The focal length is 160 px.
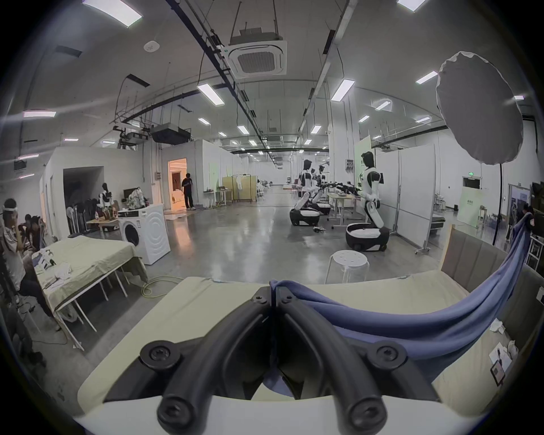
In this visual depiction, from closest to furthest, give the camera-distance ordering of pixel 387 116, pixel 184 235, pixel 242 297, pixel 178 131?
pixel 242 297
pixel 184 235
pixel 178 131
pixel 387 116

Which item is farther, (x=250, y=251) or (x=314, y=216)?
(x=314, y=216)

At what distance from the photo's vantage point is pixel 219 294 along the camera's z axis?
854 millimetres

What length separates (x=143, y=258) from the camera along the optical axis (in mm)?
1862

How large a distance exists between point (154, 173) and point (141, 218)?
225.80 inches

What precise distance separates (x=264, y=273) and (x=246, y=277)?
22.3 centimetres

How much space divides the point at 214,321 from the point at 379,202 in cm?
269.4

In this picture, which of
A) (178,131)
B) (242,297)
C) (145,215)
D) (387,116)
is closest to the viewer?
(242,297)

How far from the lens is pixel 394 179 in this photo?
2.75 meters

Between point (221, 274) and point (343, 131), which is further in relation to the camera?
point (343, 131)

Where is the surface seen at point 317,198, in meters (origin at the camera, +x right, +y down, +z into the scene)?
(1.388, -0.619, 4.841)

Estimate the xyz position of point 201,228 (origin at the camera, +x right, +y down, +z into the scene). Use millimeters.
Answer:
(-1801, 276, 3811)

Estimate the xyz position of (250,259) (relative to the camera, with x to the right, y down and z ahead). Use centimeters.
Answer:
(-31.8, 60.4, 229.4)

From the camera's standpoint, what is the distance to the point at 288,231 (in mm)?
3521

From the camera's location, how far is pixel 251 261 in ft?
7.33

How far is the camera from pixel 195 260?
7.219 feet

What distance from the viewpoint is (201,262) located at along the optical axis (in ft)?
7.03

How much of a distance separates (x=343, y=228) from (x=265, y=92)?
6.31 metres

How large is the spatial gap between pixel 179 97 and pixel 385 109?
28.163 ft

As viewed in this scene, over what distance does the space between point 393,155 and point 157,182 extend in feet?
28.18

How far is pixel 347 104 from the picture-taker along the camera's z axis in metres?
4.63

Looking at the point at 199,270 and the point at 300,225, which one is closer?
the point at 199,270

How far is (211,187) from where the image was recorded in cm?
692.7
